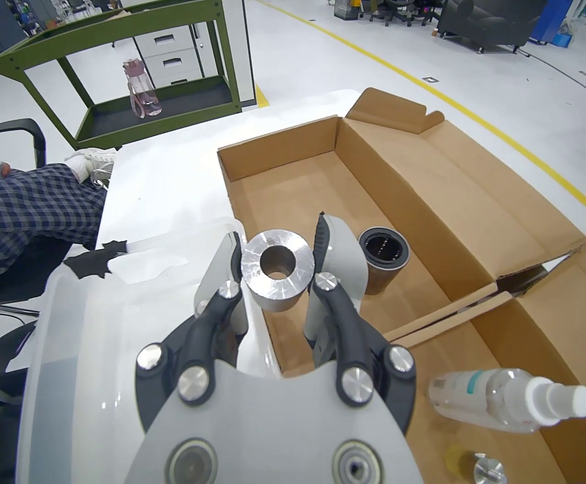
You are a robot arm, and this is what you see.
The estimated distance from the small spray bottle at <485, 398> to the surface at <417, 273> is 15.2 centimeters.
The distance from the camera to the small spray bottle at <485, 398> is 13.0 centimeters.
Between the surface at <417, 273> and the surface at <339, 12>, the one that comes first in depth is the surface at <417, 273>.
